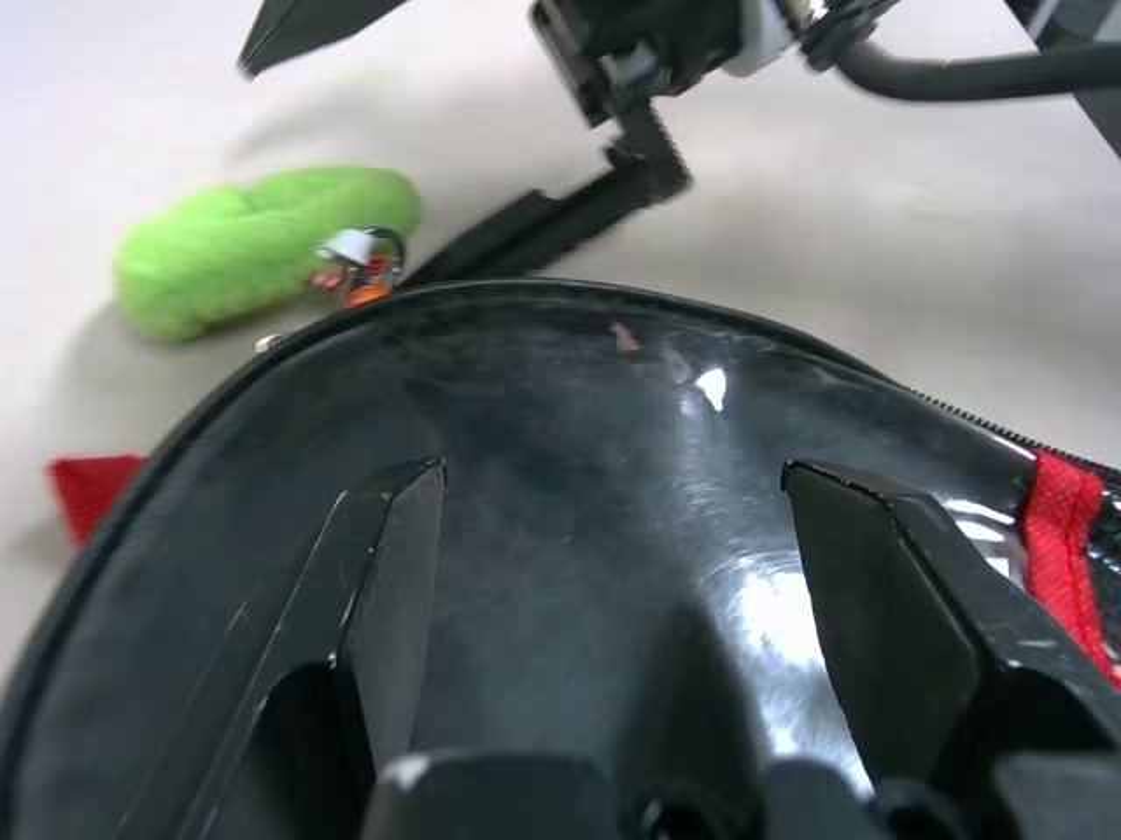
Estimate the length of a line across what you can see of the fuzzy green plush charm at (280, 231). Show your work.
True size ≈ 8.0 cm
Endpoints: (118, 296), (407, 181)
Apparent size = √((407 − 118)² + (296 − 181)²) = 311 px
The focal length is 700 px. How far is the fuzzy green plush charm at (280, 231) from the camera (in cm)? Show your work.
Depth = focal length × true size ÷ apparent size = 700 × 8.0 ÷ 311 = 18.0 cm
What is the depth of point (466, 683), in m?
0.102
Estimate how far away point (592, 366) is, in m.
0.141
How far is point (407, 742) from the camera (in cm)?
7.6
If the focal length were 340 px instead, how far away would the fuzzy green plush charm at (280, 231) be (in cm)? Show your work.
Depth = focal length × true size ÷ apparent size = 340 × 8.0 ÷ 311 = 8.7 cm
